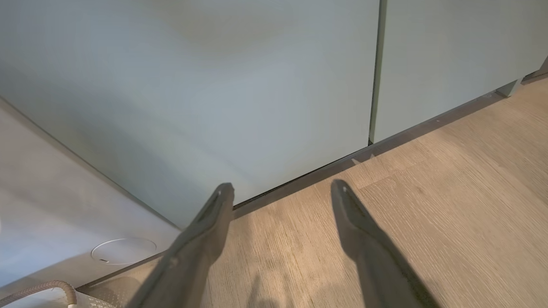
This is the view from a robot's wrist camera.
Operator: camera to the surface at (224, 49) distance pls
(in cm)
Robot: About 26.2 cm.
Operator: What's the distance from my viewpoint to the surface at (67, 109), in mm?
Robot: Roughly 251 mm.
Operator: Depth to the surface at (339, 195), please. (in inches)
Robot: Roughly 3.7 in from the viewpoint.
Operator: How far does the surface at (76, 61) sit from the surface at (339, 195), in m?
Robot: Approximately 0.271 m.
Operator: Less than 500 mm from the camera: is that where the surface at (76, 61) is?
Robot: Yes.
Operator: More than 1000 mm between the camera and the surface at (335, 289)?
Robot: No.
